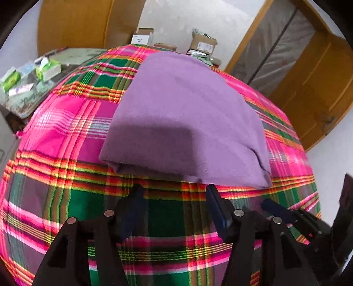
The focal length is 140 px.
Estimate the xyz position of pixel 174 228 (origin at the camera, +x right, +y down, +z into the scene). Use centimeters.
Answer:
(-0.2, 7.4, 11.4)

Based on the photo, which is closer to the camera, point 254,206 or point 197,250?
point 197,250

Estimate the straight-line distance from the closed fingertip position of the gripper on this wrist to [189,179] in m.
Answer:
0.02

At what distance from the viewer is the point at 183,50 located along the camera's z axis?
3.378 ft

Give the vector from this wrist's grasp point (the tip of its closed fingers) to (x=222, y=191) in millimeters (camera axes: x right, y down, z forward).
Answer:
(58, 15, 23)

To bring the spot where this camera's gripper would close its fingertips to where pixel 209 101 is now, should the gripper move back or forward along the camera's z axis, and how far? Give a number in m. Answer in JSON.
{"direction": "forward", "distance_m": 0.021}

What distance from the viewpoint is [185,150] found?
0.12 meters

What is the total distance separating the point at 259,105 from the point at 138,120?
1.427 ft

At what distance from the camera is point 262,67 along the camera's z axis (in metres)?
1.19

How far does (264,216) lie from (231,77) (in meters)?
0.47

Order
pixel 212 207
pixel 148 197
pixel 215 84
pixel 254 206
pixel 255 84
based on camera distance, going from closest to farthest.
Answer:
pixel 212 207 → pixel 148 197 → pixel 254 206 → pixel 215 84 → pixel 255 84

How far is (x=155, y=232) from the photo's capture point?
10.7 cm

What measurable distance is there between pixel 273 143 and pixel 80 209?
1.260ft

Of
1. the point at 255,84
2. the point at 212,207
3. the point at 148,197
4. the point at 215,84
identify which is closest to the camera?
the point at 212,207

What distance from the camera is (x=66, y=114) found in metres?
0.13

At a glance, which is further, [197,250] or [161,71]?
[161,71]

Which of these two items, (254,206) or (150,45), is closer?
(254,206)

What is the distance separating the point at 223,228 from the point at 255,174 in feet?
0.36

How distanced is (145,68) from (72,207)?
168 mm

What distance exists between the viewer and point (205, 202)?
139mm

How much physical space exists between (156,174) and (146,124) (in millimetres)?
57

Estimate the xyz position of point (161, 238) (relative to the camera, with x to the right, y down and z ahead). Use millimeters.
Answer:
(-13, 81, 106)

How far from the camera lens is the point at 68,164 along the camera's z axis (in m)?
0.11

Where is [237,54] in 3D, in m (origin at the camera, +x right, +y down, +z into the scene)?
(0.598, -0.935, 0.973)

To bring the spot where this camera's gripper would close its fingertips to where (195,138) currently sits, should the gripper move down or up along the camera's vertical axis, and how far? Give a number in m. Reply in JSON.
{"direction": "up", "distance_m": 0.046}

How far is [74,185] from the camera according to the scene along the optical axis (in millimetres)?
102

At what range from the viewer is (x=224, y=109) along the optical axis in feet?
0.53
